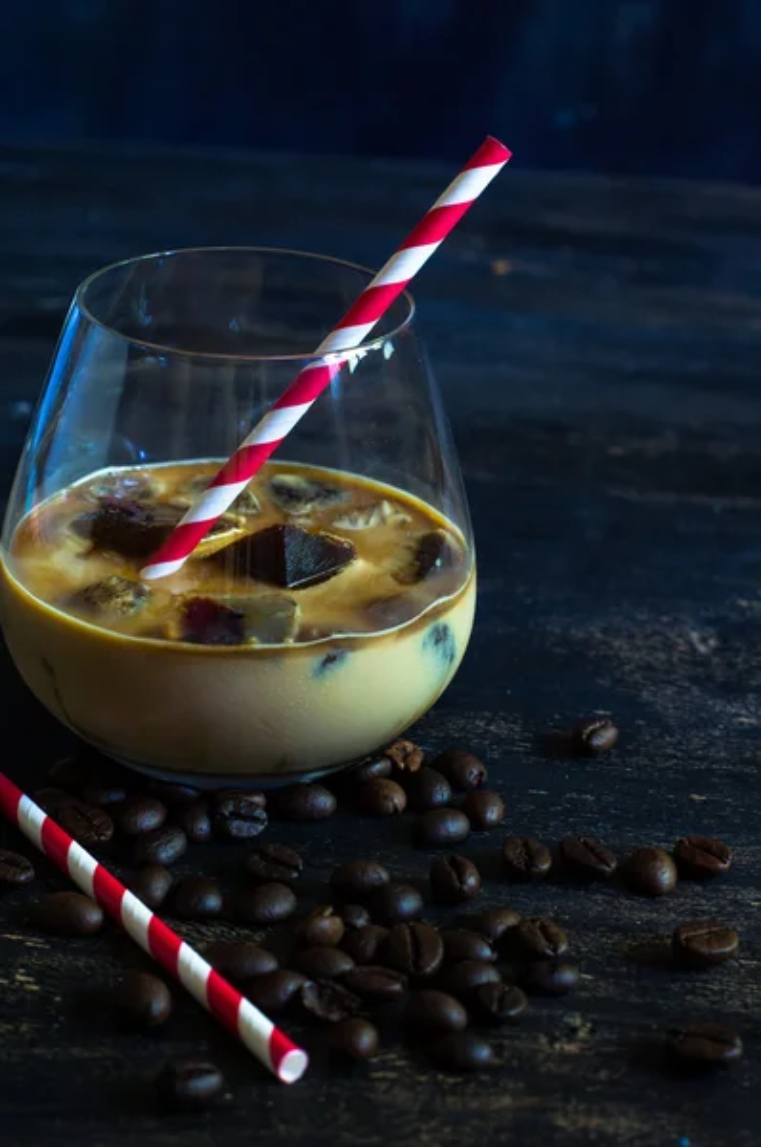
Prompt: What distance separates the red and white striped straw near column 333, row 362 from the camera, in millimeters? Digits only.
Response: 470

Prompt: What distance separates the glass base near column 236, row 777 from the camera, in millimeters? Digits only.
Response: 492

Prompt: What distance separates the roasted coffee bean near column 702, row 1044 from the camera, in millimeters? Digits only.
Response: 433

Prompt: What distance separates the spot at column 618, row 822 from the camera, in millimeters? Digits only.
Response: 502

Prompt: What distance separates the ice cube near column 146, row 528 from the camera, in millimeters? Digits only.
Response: 487

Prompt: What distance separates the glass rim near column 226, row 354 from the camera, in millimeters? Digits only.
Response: 505

